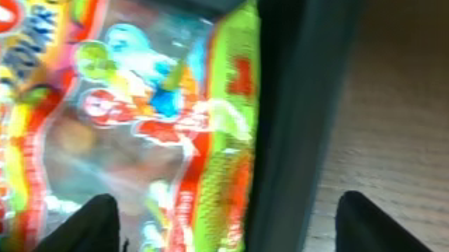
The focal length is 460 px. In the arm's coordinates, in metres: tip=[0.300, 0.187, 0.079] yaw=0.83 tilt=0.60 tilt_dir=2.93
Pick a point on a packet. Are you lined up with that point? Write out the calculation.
Packet: at (87, 94)
Going straight down, the gripper lands at: (297, 167)
Error right in the image ≈ -0.086 m
Error up in the image ≈ 0.029 m
Image right, in the arm's axes = (cos(yaw), sin(yaw)) = (cos(0.83), sin(0.83)) = (0.675, 0.738)
Image up, in the arm's axes = (-sin(yaw), cos(yaw)) = (-0.738, 0.675)
Move = error right × image right + error up × image up = -0.086 × (0.675, 0.738) + 0.029 × (-0.738, 0.675) = (-0.079, -0.044) m
Goal = tip + move = (0.300, 0.187) + (-0.079, -0.044) = (0.221, 0.143) m
Distance to move = √((-0.079)² + (-0.044)²) = 0.090 m
Lined up (within 0.02 m)? 0.090 ≥ 0.02, so no
